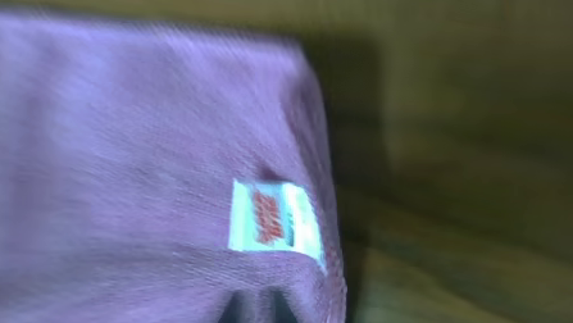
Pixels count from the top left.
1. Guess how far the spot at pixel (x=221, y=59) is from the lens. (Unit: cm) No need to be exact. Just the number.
14
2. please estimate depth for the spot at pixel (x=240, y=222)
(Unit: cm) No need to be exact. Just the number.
14
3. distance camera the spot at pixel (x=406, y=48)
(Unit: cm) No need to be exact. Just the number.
13
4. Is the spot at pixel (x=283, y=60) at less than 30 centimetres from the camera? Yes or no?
Yes
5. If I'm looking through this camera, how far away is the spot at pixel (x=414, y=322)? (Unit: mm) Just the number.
128
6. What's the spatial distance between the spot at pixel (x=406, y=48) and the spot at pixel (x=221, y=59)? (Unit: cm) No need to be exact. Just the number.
6
